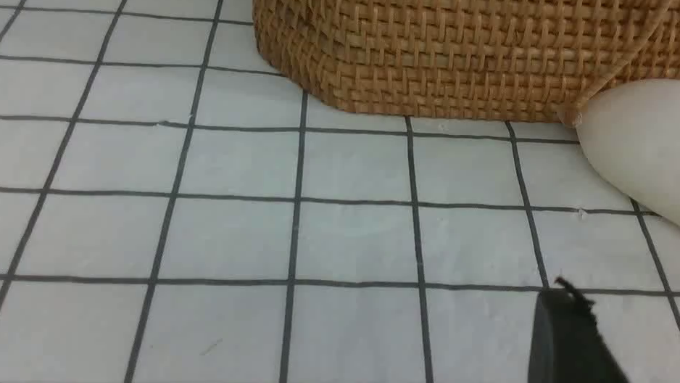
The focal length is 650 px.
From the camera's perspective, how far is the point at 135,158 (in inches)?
10.96

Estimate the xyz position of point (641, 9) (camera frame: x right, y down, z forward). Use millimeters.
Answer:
(122, -74, 258)

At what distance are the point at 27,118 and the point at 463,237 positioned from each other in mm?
191

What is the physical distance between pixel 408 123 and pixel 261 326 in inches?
4.81

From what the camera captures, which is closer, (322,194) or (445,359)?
(445,359)

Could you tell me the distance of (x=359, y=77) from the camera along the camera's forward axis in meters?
0.286

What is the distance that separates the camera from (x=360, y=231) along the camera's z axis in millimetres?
258

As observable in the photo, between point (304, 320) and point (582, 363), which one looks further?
point (304, 320)

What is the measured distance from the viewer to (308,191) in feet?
0.890

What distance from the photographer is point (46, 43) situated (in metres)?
0.325

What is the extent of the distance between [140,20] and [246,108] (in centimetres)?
8.6

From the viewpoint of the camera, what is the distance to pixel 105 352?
0.221 meters

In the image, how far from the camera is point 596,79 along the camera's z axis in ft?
0.935

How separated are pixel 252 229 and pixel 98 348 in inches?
2.65

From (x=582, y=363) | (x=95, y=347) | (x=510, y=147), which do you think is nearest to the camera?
(x=582, y=363)

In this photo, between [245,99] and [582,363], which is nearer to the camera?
[582,363]

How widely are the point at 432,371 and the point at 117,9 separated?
248mm

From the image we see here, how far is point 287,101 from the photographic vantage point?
1.009 ft

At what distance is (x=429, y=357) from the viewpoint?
22.4cm

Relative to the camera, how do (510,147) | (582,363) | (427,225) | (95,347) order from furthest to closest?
(510,147), (427,225), (95,347), (582,363)

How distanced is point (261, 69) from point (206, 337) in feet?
0.477

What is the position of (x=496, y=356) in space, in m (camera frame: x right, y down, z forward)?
(0.054, 0.057, 0.226)

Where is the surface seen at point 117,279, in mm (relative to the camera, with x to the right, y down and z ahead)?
(-78, 31, 239)
